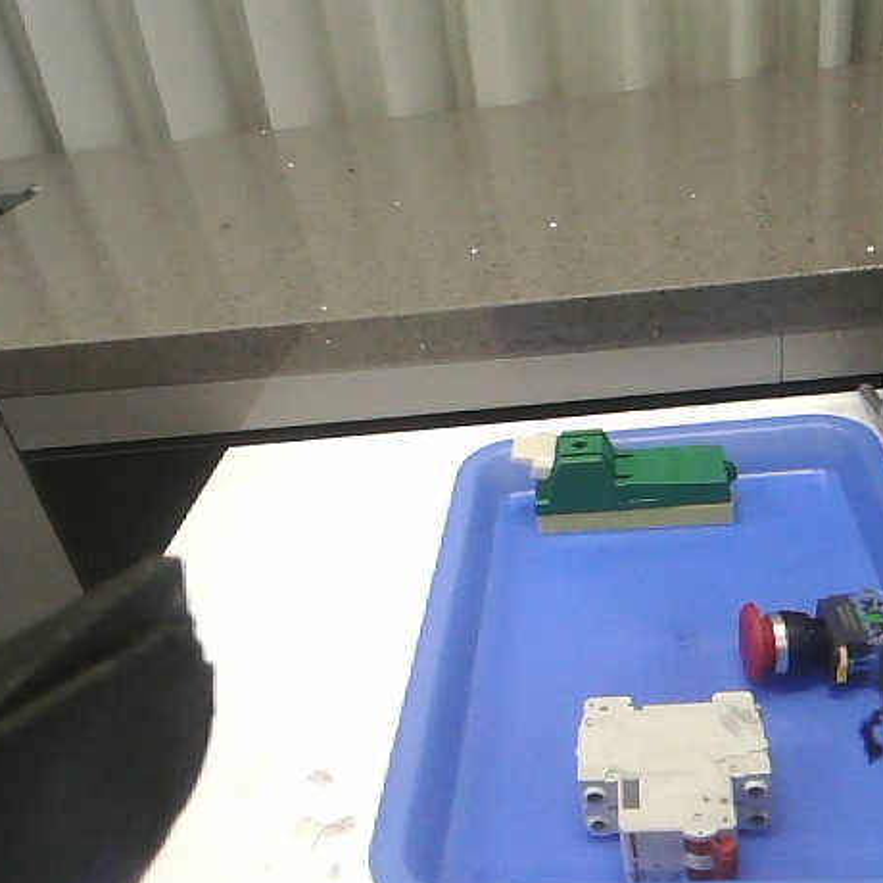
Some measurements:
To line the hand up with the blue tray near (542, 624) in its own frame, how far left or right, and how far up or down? In the gripper frame, pointing the fingers straight at the blue tray near (542, 624) calls for a shift of 0.3 cm to the left and 20.3 cm down.
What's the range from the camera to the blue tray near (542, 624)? The blue tray near (542, 624) sits about 49.9 cm away.
